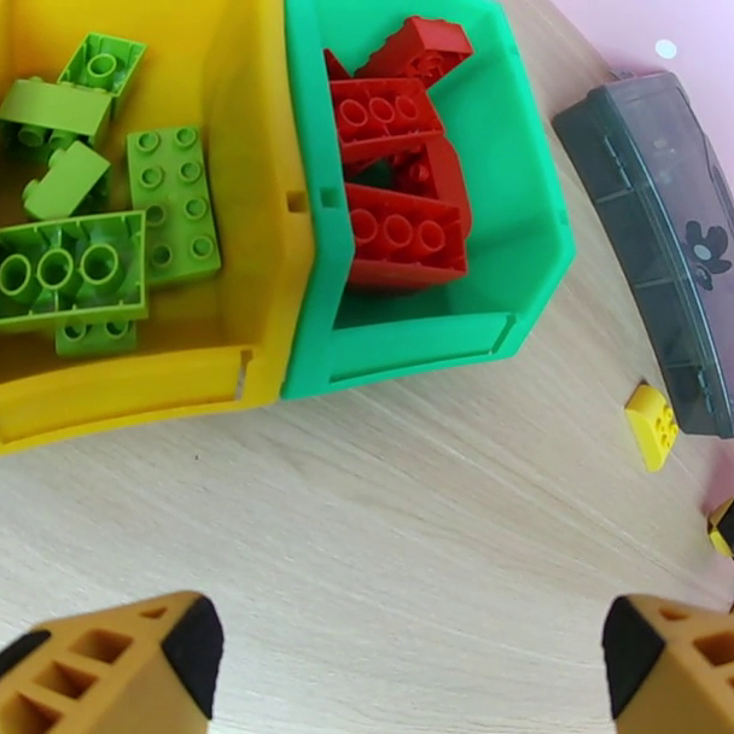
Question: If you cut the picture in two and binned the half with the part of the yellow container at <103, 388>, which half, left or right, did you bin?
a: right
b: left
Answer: b

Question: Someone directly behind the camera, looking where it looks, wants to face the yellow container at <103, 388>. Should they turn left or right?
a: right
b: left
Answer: b

